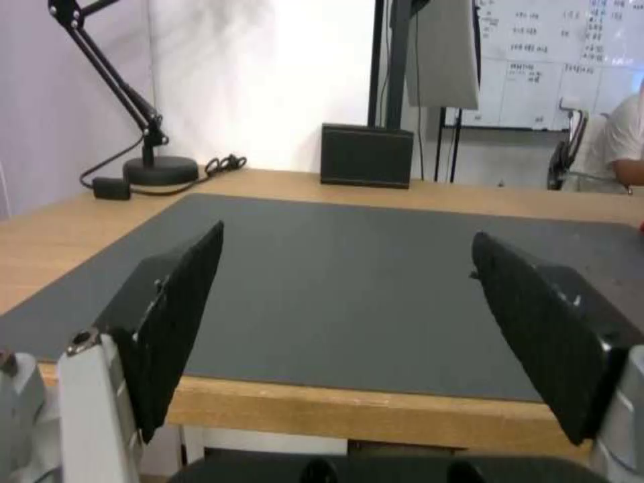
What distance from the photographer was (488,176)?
10.092 ft

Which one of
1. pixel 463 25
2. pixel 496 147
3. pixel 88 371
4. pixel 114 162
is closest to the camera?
pixel 88 371

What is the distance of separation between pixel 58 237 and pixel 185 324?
1.305 ft

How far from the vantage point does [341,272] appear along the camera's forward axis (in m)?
0.345

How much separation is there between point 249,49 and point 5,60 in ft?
1.879

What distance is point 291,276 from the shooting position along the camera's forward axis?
1.099 feet

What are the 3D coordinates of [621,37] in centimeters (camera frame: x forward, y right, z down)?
(257.4, 236.9, -120.1)

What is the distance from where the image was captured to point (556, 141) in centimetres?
299.8

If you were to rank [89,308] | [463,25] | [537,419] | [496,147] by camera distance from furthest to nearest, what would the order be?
[496,147] → [463,25] → [89,308] → [537,419]

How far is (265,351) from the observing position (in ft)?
0.776

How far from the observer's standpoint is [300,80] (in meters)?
0.791

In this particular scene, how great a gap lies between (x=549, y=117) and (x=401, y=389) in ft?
10.799

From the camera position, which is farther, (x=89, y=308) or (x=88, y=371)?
(x=89, y=308)

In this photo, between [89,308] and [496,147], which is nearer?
[89,308]

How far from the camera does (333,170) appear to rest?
2.344ft

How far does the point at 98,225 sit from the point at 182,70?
1.574ft

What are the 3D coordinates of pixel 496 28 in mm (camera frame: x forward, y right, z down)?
(2591, 1392, -1272)

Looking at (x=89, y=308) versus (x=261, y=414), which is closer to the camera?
(x=261, y=414)

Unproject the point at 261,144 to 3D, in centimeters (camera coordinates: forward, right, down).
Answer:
(83.3, -15.7, -18.4)

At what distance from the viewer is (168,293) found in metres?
0.088

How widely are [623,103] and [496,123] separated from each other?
992mm

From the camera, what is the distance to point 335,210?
21.08 inches

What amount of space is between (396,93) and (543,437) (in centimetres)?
82.8
